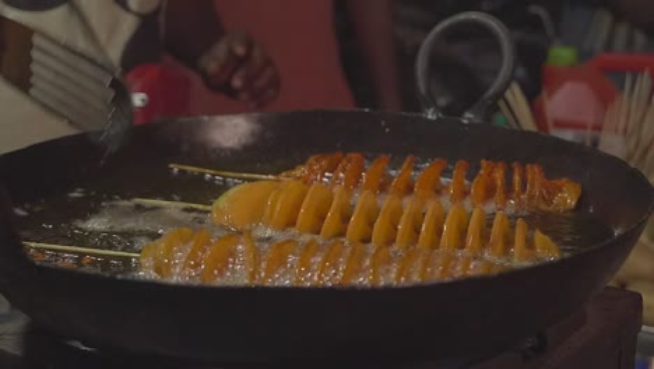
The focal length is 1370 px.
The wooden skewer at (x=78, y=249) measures 0.3 centimetres across.
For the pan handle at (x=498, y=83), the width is 6.7 centimetres.
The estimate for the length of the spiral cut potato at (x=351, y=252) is 23.4 centimetres.
